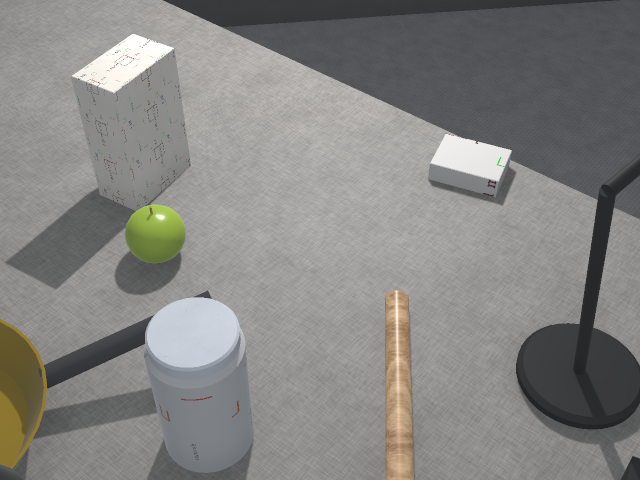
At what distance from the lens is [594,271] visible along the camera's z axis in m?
0.665

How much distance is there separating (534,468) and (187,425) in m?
0.313

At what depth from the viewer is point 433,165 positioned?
3.325 ft

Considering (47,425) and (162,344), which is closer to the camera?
(162,344)

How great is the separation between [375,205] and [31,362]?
1.407 feet

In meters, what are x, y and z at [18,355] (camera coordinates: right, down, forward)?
(-0.291, 0.112, 0.804)

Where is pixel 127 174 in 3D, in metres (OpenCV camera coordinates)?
(-0.220, -0.075, 0.950)

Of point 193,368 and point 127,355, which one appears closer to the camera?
point 193,368

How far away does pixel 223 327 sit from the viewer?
0.667 metres

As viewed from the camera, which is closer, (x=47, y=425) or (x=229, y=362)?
(x=229, y=362)

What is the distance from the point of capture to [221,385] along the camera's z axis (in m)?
0.659

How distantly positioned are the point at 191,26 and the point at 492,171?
1.827 feet

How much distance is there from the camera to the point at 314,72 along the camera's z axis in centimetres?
120.0

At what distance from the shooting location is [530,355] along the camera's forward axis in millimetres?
816

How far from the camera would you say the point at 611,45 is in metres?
3.007

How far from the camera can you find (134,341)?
78.2 centimetres

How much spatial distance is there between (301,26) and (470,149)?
2.193 m
